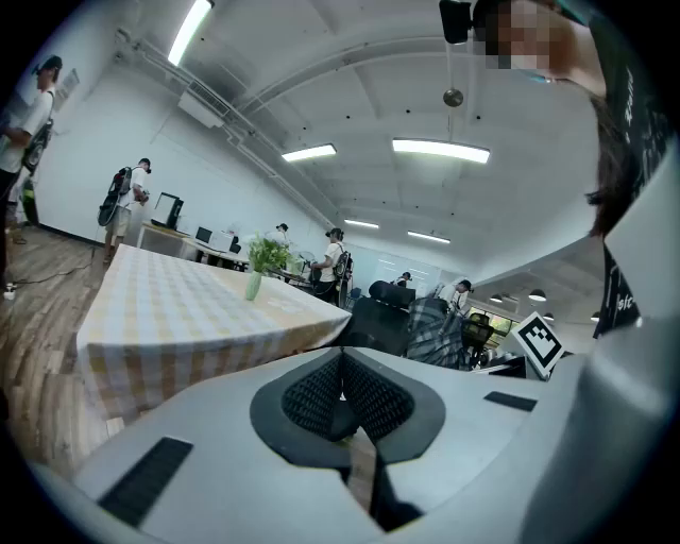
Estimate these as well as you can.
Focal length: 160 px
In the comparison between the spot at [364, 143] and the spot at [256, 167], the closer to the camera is the spot at [364, 143].
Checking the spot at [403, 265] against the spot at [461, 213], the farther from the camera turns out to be the spot at [403, 265].
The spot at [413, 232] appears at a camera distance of 4.15 m.
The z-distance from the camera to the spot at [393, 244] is 4.47 m.
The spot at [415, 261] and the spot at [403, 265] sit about 0.36 m from each other.
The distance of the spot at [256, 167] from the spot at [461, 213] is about 4.17 m.
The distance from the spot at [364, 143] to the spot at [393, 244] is 2.90 m.
